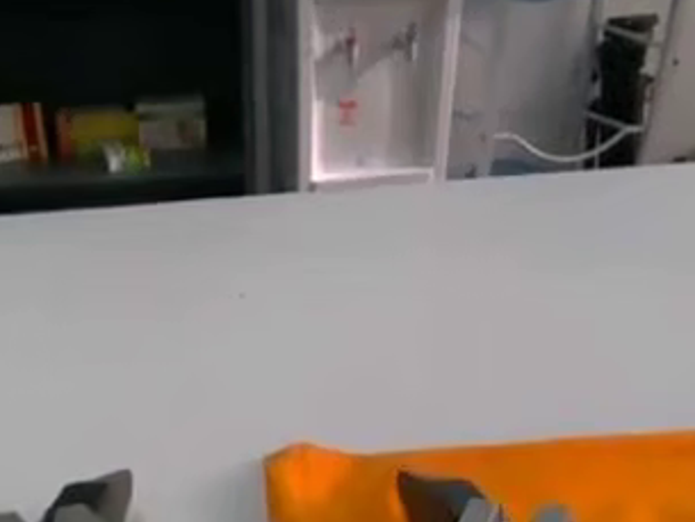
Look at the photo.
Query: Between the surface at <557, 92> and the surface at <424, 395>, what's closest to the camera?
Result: surface at <424, 395>
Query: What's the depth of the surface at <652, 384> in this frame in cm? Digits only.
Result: 29.9
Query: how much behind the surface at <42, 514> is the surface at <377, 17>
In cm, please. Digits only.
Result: 112.7
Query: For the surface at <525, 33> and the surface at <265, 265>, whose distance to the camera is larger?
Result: surface at <525, 33>
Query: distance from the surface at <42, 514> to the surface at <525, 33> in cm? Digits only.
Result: 177.2
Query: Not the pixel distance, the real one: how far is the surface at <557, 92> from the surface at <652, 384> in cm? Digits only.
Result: 169.0
